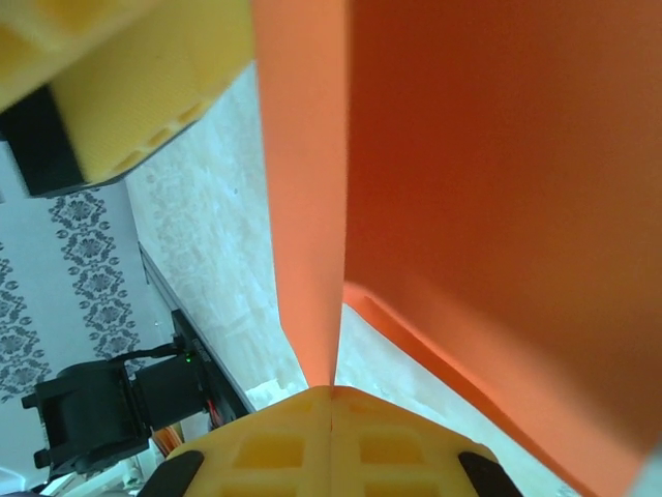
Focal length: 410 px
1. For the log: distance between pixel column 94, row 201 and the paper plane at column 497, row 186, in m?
Approx. 0.620 m.
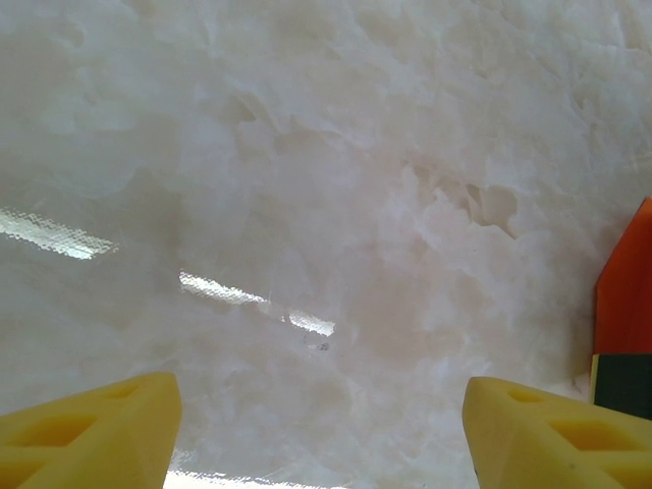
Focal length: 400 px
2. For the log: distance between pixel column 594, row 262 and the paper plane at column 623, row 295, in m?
Approx. 0.028 m.
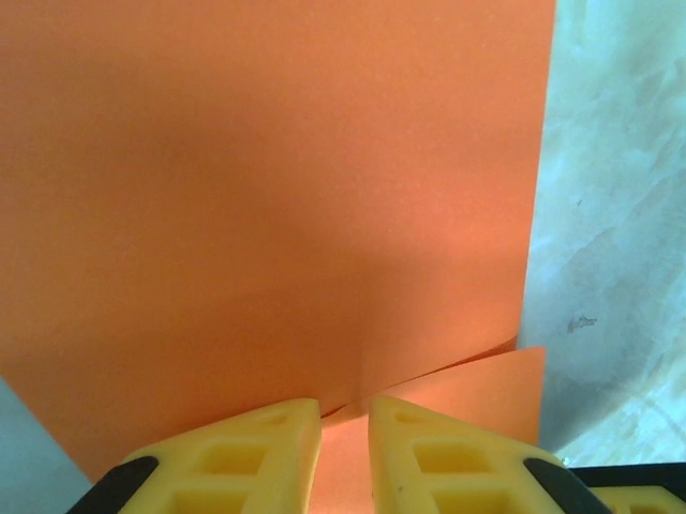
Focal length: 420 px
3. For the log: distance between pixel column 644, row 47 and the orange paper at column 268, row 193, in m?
Approx. 0.097 m.
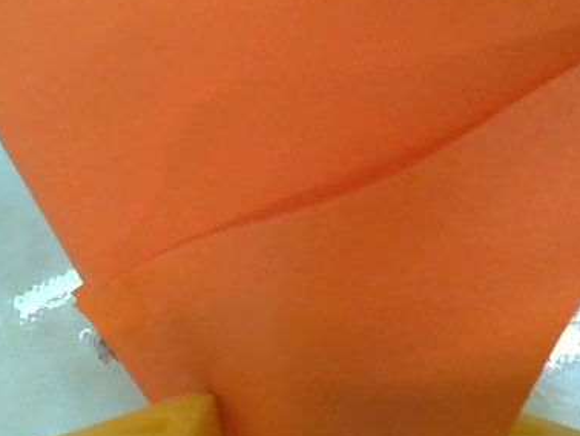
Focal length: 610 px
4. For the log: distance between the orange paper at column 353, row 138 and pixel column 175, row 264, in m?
Approx. 0.032 m.
